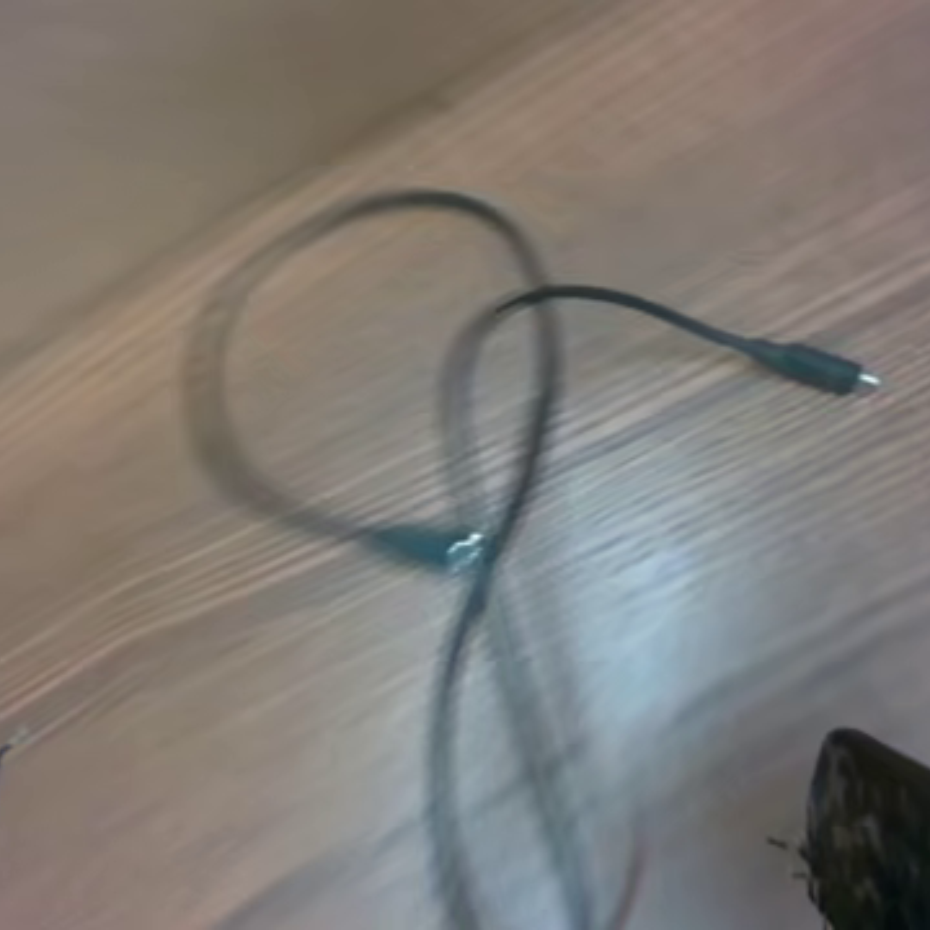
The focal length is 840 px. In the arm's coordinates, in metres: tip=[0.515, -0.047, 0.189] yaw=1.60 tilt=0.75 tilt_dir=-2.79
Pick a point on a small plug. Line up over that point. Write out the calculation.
Small plug: at (794, 360)
Spot straight below the gripper: (579, 722)
Offset right in the picture: about 0.080 m
Offset up in the picture: about 0.120 m
Picture right, in the arm's axes = (cos(yaw), sin(yaw)) = (cos(1.60), sin(1.60)) = (-0.029, 1.000)
Picture up, in the arm's axes = (-sin(yaw), cos(yaw)) = (-1.000, -0.029)
Move = offset right * picture right + offset up * picture up = 0.080 * (-0.029, 1.000) + 0.120 * (-1.000, -0.029) = (-0.122, 0.077) m
Goal = tip + move = (0.515, -0.047) + (-0.122, 0.077) = (0.393, 0.030) m
Distance to move = sqrt((-0.122)^2 + 0.077^2) = 0.144 m
Lined up already (within 0.02 m)? 0.144 >= 0.02, so no
